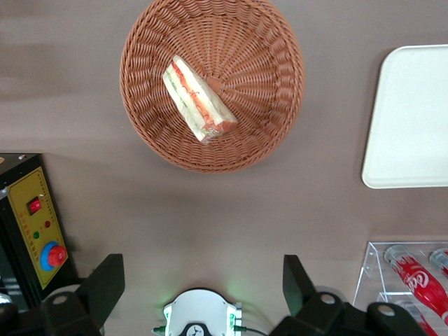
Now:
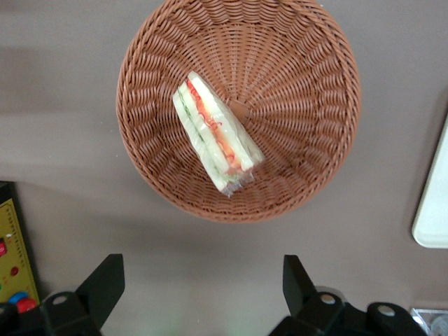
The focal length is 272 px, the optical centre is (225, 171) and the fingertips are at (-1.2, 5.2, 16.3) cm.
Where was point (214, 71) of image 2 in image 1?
[193, 54]
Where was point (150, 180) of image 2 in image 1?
[149, 142]
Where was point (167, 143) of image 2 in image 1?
[161, 114]
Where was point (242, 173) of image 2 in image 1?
[215, 127]
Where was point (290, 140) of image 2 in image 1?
[257, 106]
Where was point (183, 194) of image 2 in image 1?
[175, 152]
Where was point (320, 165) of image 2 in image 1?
[279, 123]
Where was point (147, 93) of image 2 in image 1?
[142, 74]
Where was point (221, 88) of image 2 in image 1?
[199, 67]
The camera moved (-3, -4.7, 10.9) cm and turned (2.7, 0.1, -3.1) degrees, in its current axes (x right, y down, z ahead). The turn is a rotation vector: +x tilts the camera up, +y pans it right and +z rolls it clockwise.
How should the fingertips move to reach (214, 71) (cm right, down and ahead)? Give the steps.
In image 1: (193, 54)
Lens distortion: small
With the camera's turn undone = (193, 54) rotated by (-2.7, -0.1, 3.1) degrees = (199, 67)
Disparity in x = 199 − 214 = -15 px
Pixels from centre = 199 − 225 = -26 px
Depth = (focal length × move right − pixels from centre × move ahead) / disparity = (272 × (-3) − (-26) × 10.9) / (-15) = (-816 − (-283.4)) / (-15) = -532.6 / (-15) = 35.5 cm
Right of the camera = (x − centre x) × depth / focal length = (214 − 225) × 35.5 / 272 = -1.4 cm
Down from the camera = (y − centre y) × depth / focal length = (71 − 171) × 35.5 / 272 = -13.1 cm
Offset = (right, down, depth) − fingertips = (-1.4, -13.1, 35.5) − (-1.2, 5.2, 16.3) = (-0.2, -18.3, 19.2) cm
Between the fingers? no
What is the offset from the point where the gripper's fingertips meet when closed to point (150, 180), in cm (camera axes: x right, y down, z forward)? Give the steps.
In image 1: (149, 142)
Lens distortion: small
With the camera's turn undone = (149, 142) rotated by (-2.7, -0.1, 3.1) degrees = (150, 151)
Disparity in y = 151 − 180 = -29 px
Pixels from centre = 151 − 171 = -20 px
Depth = (focal length × move down − pixels from centre × move ahead) / disparity = (272 × (-4.7) − (-20) × 10.9) / (-29) = (-1278.4 − (-218)) / (-29) = -1060.4 / (-29) = 36.6 cm
Right of the camera = (x − centre x) × depth / focal length = (150 − 225) × 36.6 / 272 = -10.1 cm
Down from the camera = (y − centre y) × depth / focal length = (180 − 171) × 36.6 / 272 = 1.2 cm
Offset = (right, down, depth) − fingertips = (-10.1, 1.2, 36.6) − (-1.2, 5.2, 16.3) = (-8.9, -4.0, 20.3) cm
Between the fingers? no
